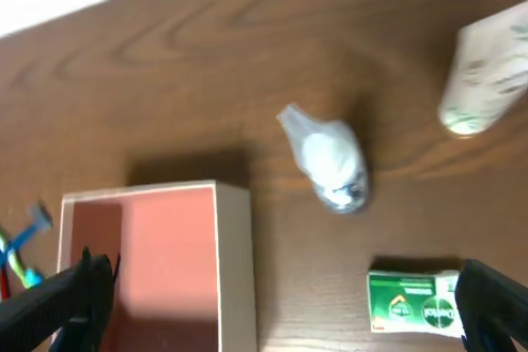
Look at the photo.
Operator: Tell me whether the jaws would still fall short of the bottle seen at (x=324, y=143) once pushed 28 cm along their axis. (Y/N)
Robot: N
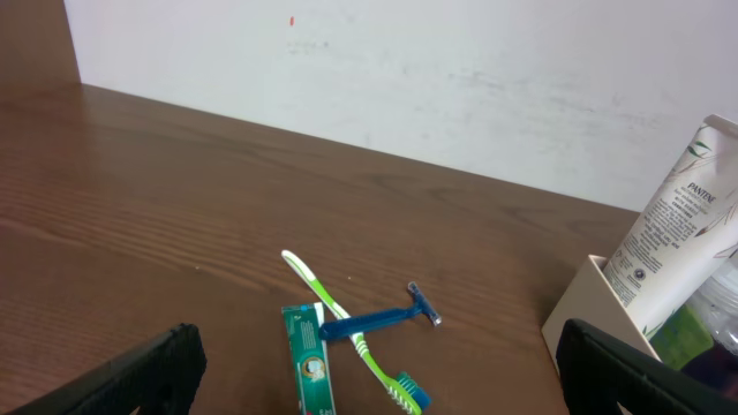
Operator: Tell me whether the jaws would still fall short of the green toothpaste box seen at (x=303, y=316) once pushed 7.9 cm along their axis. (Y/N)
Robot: Y
